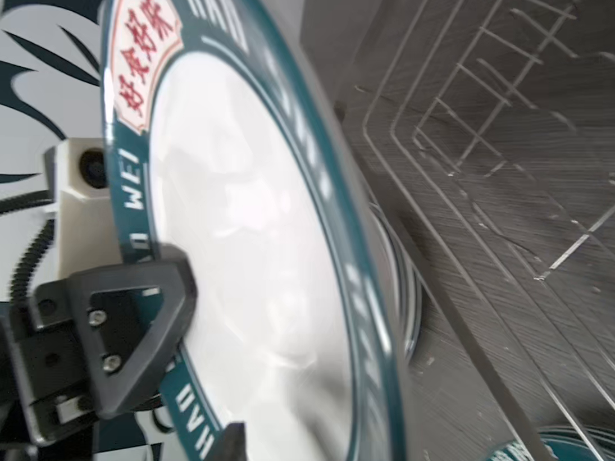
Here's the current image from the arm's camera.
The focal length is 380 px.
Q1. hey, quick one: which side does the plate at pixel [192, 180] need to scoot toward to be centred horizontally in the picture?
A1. right

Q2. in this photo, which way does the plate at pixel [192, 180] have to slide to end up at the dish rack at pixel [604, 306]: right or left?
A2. right

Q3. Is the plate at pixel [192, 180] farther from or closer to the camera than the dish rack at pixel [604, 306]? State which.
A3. closer

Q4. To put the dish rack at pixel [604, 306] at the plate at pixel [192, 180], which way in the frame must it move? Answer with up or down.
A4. up

